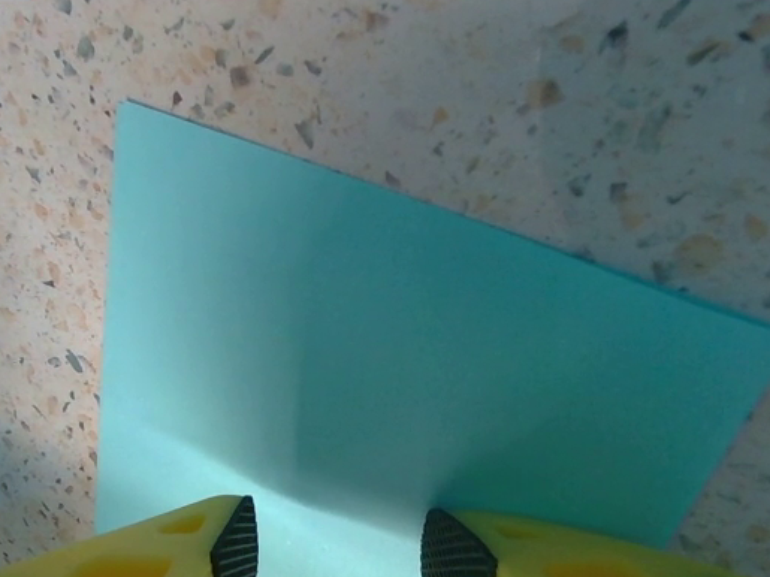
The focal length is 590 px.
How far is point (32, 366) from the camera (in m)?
0.122
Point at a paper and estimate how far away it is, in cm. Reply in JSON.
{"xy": [344, 352], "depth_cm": 8.7}
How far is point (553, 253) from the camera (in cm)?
7.0
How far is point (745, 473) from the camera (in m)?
0.069
